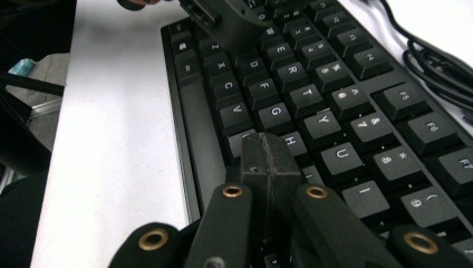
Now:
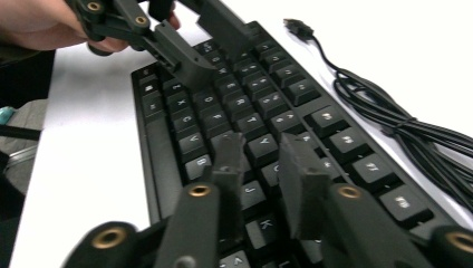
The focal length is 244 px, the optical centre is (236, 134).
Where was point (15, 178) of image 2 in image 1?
[37, 130]
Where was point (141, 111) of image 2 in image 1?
[173, 72]
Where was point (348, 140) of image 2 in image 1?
[432, 127]
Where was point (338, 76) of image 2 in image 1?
[412, 46]
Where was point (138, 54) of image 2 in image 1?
[167, 7]
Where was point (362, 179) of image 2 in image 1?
[450, 176]
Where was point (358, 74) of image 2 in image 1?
[434, 45]
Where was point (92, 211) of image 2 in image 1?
[120, 180]
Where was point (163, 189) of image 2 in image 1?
[202, 165]
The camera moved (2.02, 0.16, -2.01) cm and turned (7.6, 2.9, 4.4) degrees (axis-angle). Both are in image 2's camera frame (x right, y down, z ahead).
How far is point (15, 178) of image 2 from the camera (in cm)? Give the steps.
Same point in image 1: (37, 130)
Lens distortion: small
Without the rotation = (37, 130) rotated by (-7.6, -2.9, -4.4) degrees = (15, 180)
Parallax in y = 180 - 178 = 2 px, too small to triangulate
Depth ≈ 110.8 cm
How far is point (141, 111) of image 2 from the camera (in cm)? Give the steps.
Same point in image 1: (173, 72)
Lens distortion: small
Without the rotation = (173, 72) rotated by (-7.6, -2.9, -4.4) degrees = (158, 110)
Parallax in x = 158 - 141 = 17 px
Pixels from centre = 158 - 236 = -78 px
Depth = (focal length * move right - pixels from centre * move ahead) / parallax = (244 * 2.02 - (-78) * (-2.01)) / 17 = (492.88 - 156.78) / 17 = 336.1 / 17 = 19.8 cm
